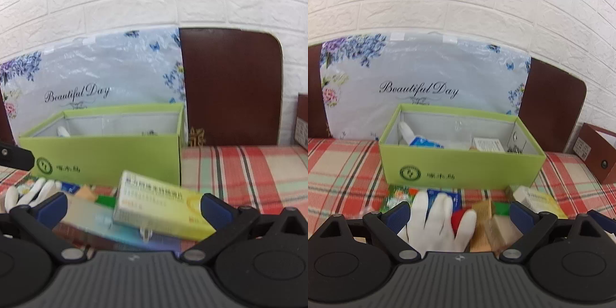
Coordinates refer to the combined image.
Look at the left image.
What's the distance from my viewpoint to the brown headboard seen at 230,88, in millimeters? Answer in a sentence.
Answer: From the lens, the brown headboard seen at 230,88 is about 381 mm away.
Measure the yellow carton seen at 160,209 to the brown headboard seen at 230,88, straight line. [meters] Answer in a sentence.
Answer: Measured point to point, the yellow carton seen at 160,209 and the brown headboard seen at 230,88 are 0.292 m apart.
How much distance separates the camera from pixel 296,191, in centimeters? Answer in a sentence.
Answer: The distance between the lens and pixel 296,191 is 26.0 cm.
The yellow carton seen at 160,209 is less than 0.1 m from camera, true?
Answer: no
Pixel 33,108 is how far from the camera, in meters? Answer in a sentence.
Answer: The camera sees pixel 33,108 at a depth of 0.461 m.
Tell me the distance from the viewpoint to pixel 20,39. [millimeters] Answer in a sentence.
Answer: Pixel 20,39 appears at a camera distance of 408 mm.
